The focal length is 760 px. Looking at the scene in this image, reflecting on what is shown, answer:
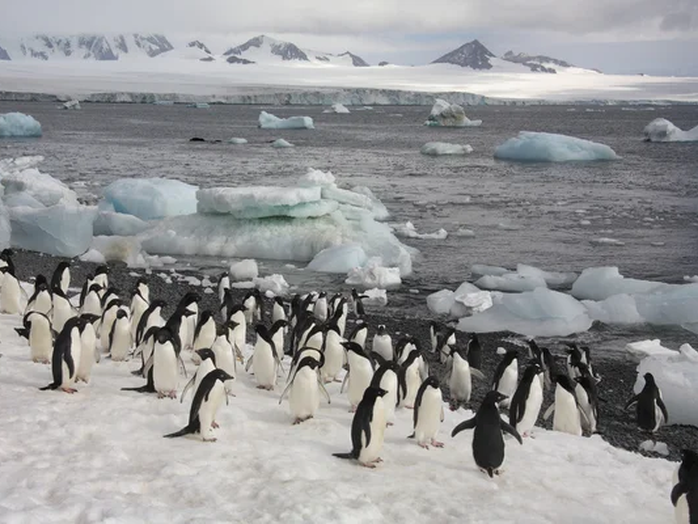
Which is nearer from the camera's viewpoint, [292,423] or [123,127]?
[292,423]

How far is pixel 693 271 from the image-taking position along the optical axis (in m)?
17.0

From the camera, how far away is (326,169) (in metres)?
37.9

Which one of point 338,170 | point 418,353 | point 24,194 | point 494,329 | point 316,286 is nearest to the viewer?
point 418,353

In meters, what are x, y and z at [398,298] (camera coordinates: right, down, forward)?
(0.94, 0.68, 14.35)

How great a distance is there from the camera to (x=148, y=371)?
697 cm

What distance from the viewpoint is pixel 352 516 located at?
184 inches

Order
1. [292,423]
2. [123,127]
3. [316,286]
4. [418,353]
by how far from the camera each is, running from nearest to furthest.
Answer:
[292,423], [418,353], [316,286], [123,127]

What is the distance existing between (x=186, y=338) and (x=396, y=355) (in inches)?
99.5

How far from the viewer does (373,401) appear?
5770 mm

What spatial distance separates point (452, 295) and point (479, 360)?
144 inches

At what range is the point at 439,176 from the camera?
1408 inches

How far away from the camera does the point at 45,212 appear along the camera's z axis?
53.7 feet

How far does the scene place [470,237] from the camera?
67.0 feet

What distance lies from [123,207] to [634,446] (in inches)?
614

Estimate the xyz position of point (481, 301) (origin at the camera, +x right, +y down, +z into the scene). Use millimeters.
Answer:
(2306, 697, 13235)

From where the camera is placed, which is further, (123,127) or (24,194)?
(123,127)

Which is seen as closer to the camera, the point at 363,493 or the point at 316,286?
the point at 363,493

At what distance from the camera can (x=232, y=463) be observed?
541 cm

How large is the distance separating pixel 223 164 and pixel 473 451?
114ft

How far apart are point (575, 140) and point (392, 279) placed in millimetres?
30533

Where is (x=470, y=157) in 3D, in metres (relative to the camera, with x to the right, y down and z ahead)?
(7.43, -6.36, 46.32)

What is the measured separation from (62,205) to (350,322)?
25.6 feet
